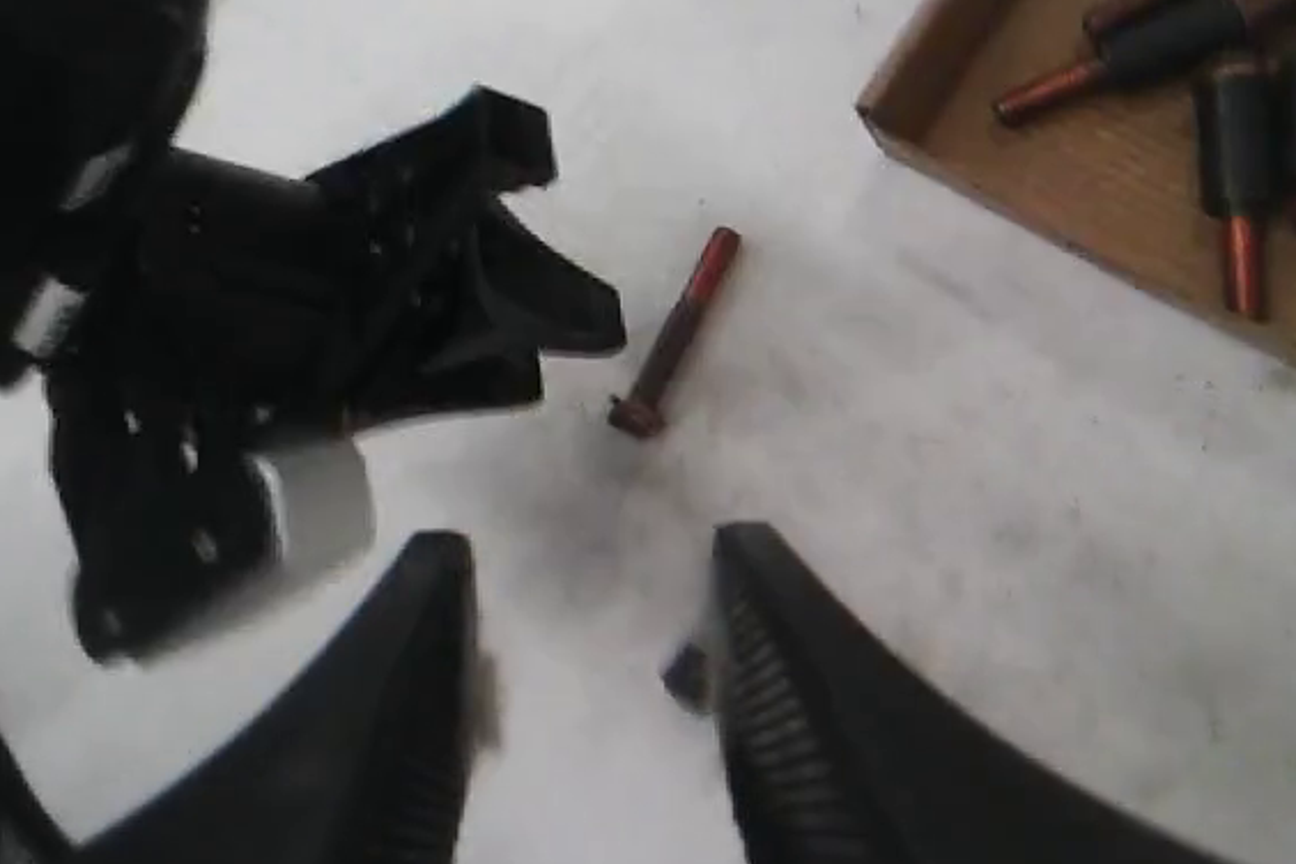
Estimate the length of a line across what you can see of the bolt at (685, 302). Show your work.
Actual size ≈ 7.2 cm
Edges: (630, 432), (717, 228)
Size in pixels = √((717 − 630)² + (432 − 228)²) = 222 px
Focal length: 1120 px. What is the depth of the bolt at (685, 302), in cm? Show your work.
Depth = focal length × actual size ÷ size in pixels = 1120 × 7.2 ÷ 222 = 36.3 cm
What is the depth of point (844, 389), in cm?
34.4
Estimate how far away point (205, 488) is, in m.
0.214
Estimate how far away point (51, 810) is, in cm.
43.6
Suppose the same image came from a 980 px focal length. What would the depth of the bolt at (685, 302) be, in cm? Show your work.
Depth = focal length × actual size ÷ size in pixels = 980 × 7.2 ÷ 222 = 31.8 cm
